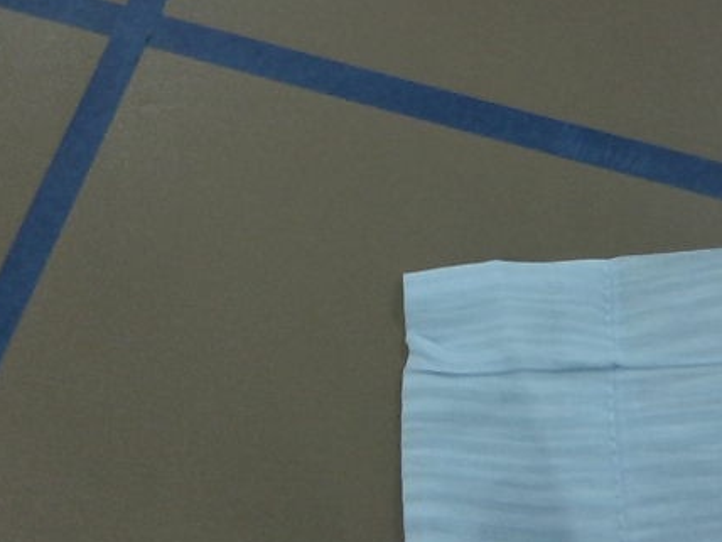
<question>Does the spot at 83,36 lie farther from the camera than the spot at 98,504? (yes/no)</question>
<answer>Yes</answer>
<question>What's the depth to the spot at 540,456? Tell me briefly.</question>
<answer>17.3 centimeters.</answer>
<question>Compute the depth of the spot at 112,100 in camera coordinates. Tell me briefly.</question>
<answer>20.8 centimeters or so.</answer>
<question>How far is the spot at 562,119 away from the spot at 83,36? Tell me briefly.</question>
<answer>Around 12.9 centimeters.</answer>
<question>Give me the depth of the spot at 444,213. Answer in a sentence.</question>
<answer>Its depth is about 19.2 centimeters.</answer>
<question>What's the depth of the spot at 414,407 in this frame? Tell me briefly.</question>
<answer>17.9 centimeters from the camera.</answer>
